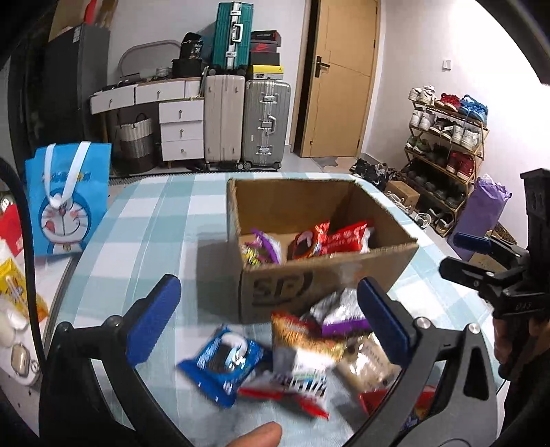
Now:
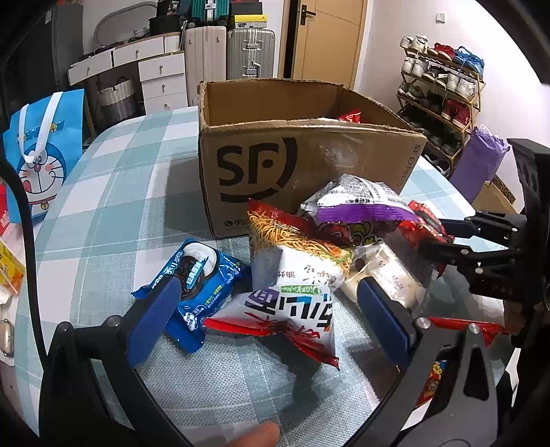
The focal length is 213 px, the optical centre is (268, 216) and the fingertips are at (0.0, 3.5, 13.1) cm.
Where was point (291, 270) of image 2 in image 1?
[301, 364]
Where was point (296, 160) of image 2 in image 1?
[311, 282]
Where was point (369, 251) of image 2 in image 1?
[359, 338]
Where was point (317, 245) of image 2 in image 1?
[320, 343]
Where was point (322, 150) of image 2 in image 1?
[331, 274]
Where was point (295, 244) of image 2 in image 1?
[305, 345]
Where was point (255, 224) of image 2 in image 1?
[277, 328]
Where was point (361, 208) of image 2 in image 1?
[353, 322]
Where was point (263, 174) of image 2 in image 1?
[285, 291]
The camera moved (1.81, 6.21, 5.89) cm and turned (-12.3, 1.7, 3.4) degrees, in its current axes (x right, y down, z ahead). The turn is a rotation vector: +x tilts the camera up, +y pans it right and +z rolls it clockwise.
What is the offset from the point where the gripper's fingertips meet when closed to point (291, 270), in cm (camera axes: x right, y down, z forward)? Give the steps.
Match in image 1: (301, 364)
Lens distortion: too large to triangulate
Estimated depth ≈ 11.9 cm
Right of the camera = (x - centre x) * depth / focal length = (291 - 268) * 11.9 / 213 = 1.3 cm
Down from the camera = (y - centre y) * depth / focal length = (270 - 216) * 11.9 / 213 = 3.0 cm
Offset = (right, down, depth) - fingertips = (1.3, 3.0, 11.9) - (0.0, 3.5, 13.1) = (1.3, -0.5, -1.2) cm
Between the fingers? yes
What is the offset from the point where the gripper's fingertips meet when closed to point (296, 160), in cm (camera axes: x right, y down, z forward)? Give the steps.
Match in image 1: (311, 282)
Lens distortion: too large to triangulate
Estimated depth ≈ 15.6 cm
Right of the camera = (x - centre x) * depth / focal length = (296 - 268) * 15.6 / 213 = 2.1 cm
Down from the camera = (y - centre y) * depth / focal length = (160 - 216) * 15.6 / 213 = -4.1 cm
Offset = (right, down, depth) - fingertips = (2.1, -4.1, 15.6) - (0.0, 3.5, 13.1) = (2.1, -7.6, 2.5) cm
Between the fingers? no
